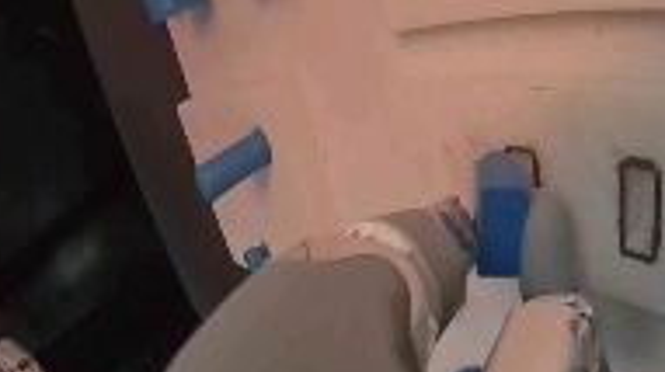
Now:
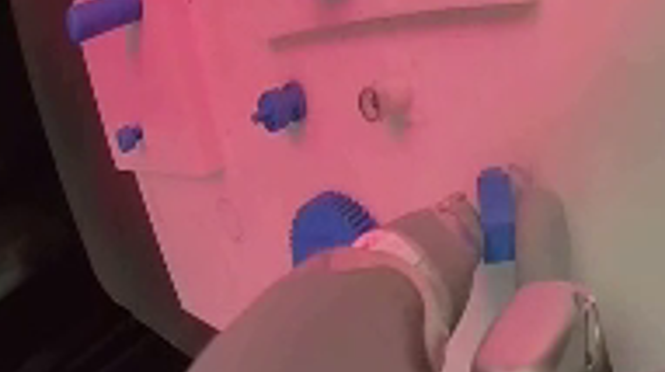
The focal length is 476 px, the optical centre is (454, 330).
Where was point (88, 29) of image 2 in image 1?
[218, 187]
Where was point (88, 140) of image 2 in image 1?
[190, 208]
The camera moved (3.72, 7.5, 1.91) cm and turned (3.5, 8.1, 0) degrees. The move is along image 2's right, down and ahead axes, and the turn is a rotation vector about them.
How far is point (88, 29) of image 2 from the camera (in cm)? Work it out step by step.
Match in image 1: (218, 187)
Lens distortion: too large to triangulate
Depth: about 17.0 cm
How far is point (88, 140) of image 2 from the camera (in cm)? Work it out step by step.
Match in image 1: (190, 208)
Lens distortion: too large to triangulate
Depth: about 36.1 cm
